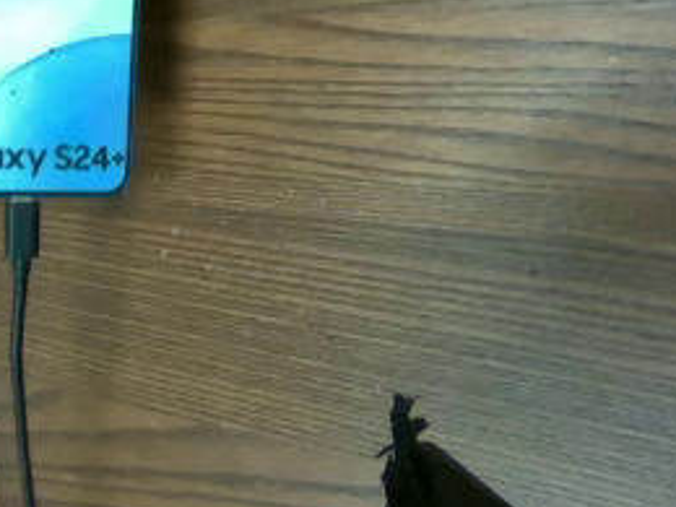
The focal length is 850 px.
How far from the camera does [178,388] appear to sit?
13.85 inches

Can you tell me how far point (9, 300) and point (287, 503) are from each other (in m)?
0.155

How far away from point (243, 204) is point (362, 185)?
1.91 inches

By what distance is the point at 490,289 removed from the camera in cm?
29.8

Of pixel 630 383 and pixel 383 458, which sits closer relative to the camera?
pixel 630 383

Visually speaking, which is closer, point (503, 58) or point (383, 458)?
point (503, 58)

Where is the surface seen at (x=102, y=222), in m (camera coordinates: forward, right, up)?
(0.350, -0.100, 0.013)

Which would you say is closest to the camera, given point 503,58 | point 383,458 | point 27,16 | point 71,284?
point 27,16

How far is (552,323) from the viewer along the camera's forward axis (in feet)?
0.962

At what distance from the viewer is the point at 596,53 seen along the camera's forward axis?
27.2 cm

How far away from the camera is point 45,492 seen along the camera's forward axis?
1.282 feet

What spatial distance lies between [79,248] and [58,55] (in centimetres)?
11.1

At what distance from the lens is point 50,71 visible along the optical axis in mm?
268

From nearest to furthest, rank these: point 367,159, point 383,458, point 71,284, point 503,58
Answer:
1. point 503,58
2. point 367,159
3. point 383,458
4. point 71,284

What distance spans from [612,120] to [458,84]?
48 mm

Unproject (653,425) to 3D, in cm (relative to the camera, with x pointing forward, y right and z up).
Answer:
(28.9, 9.6, -5.2)

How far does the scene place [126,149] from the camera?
28.5 cm

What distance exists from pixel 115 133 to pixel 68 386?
5.64 inches

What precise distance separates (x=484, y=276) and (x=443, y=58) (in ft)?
0.244

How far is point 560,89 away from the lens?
0.278 meters

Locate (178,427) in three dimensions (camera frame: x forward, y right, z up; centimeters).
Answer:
(35.6, -6.8, -7.3)

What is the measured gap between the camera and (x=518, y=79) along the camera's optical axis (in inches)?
11.07
